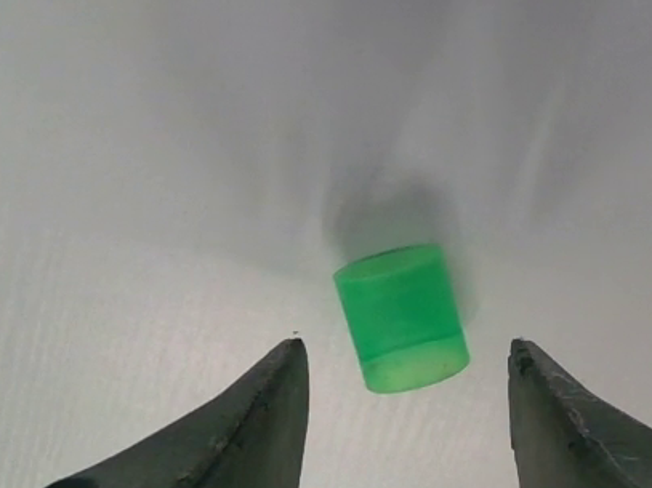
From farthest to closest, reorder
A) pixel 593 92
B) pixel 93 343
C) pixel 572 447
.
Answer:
1. pixel 93 343
2. pixel 593 92
3. pixel 572 447

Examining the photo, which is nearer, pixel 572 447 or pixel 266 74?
pixel 572 447

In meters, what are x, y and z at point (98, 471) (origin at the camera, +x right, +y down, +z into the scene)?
(-0.027, 0.027, 0.084)

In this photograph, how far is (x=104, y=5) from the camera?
0.149 meters

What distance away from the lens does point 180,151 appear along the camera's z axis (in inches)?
6.26

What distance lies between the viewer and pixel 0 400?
18.2 cm

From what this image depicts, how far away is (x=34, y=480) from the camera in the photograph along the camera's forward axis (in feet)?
0.625

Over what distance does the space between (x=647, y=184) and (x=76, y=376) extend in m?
0.149

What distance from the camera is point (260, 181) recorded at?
0.528ft

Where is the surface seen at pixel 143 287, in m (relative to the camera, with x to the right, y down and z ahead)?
(-0.043, 0.011, 0.171)

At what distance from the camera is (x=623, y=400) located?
180 mm

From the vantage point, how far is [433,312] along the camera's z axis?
16.0 centimetres

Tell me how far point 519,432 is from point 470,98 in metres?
0.074

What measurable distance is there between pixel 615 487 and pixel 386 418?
0.118 metres

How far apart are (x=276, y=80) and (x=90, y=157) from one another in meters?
0.045

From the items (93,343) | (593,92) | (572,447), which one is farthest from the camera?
(93,343)

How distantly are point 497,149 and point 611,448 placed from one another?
0.089 meters

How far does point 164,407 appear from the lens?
18.2cm

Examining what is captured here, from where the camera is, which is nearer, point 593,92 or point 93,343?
point 593,92

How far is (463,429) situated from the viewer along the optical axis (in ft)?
0.603

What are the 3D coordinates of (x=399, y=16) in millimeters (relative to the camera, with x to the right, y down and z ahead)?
(16, -49, 148)

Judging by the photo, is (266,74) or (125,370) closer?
(266,74)

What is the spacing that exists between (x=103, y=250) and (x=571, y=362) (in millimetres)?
121
